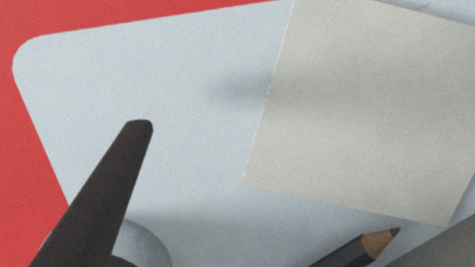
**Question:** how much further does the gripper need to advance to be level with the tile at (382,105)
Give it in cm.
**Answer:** ~1.4 cm

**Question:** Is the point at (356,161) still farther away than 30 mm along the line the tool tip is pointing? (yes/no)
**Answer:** no

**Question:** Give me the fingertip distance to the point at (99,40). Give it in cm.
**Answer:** ~6.9 cm

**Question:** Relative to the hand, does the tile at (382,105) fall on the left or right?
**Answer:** right

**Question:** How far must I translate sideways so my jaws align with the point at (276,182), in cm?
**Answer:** left: 1.9 cm

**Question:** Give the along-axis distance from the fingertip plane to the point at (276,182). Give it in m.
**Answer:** ~0.012 m

